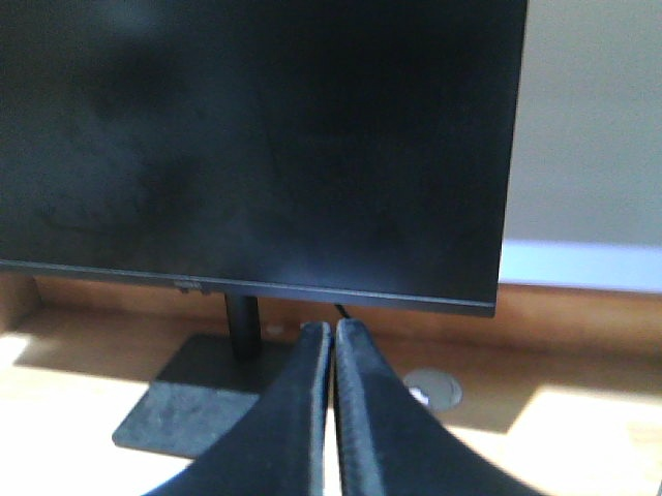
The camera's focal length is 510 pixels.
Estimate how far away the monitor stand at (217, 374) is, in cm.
55.4
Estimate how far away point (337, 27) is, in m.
0.373
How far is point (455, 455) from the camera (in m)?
0.068
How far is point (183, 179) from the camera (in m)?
0.455
